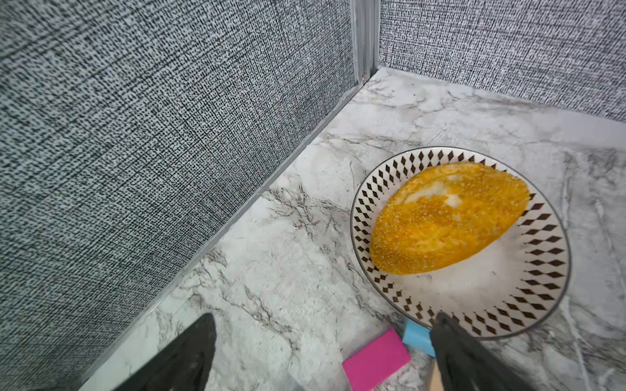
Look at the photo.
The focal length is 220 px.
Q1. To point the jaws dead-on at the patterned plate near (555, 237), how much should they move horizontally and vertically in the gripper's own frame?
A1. 227 mm to the right and 37 mm down.

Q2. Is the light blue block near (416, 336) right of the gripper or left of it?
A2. Right.

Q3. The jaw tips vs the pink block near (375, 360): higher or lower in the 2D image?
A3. Higher.

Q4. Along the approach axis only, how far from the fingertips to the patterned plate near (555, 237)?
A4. 110 mm.

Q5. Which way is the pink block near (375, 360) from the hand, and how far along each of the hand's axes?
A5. 52 mm to the right, 129 mm down and 55 mm forward.

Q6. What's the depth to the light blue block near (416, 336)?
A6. 197 mm.

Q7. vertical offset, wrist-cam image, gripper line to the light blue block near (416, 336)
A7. 104 mm down.

